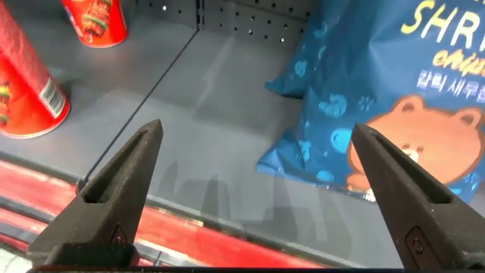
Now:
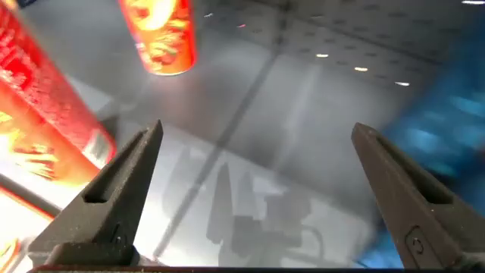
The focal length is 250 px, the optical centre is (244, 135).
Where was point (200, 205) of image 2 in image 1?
hidden
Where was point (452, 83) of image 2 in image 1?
[306, 24]
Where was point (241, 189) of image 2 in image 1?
[166, 124]
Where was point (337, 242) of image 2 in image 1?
[245, 153]
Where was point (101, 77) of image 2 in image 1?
[35, 52]
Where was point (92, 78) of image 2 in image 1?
hidden
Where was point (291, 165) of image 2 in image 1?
[208, 106]
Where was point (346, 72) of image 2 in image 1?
[253, 39]
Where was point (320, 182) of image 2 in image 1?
[232, 115]
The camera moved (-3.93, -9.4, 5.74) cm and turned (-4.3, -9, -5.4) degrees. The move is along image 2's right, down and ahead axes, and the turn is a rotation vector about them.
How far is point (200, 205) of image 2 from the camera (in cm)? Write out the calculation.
Same point in image 1: hidden, so can't triangulate
Depth by eye ≈ 23.2 cm
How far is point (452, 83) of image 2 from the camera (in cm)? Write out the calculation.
Same point in image 1: (306, 24)
Lens distortion: small
Corrected for the turn = (306, 24) rotated by (4.3, 9, 5.4) degrees = (365, 2)
Shift in x = 365 − 452 = -87 px
Pixels from centre = 365 − 244 = 121 px
Depth = (focal length × move right − pixels from centre × move ahead) / shift = (250 × (-3.93) − 121 × 5.74) / (-87) = (-982.5 − 694.54) / (-87) = -1677.04 / (-87) = 19.3 cm
